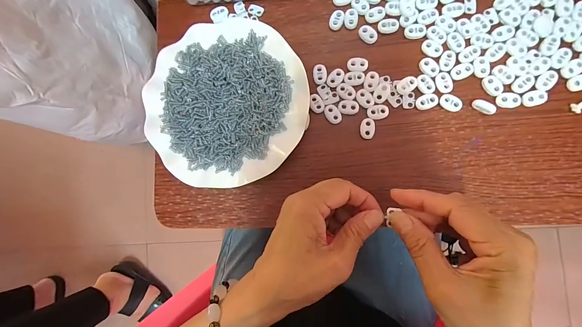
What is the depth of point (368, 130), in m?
0.30
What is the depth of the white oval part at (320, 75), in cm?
31.0
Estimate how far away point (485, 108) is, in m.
0.28
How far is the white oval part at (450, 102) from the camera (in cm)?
29.1
